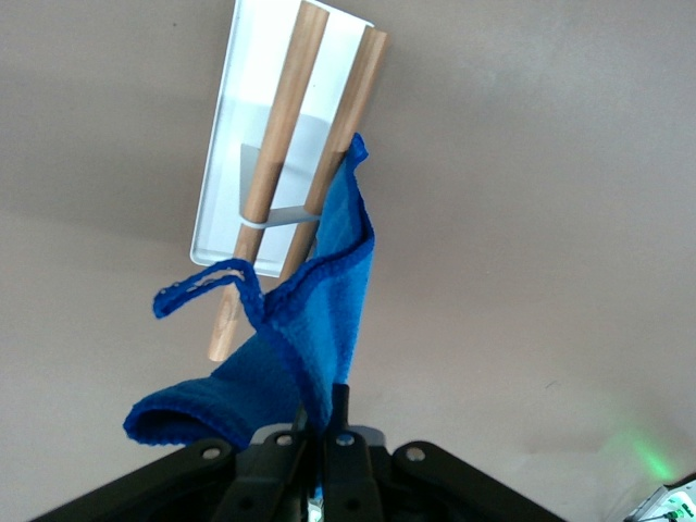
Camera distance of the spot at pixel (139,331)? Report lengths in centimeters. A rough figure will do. 44cm.
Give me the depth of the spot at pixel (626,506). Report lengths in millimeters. 1011mm.
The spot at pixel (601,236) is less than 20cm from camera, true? Nope.
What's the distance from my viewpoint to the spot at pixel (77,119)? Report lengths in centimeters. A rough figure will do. 32cm.
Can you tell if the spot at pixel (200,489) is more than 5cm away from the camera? Yep.
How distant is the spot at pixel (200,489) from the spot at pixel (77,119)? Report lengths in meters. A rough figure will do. 0.32m.
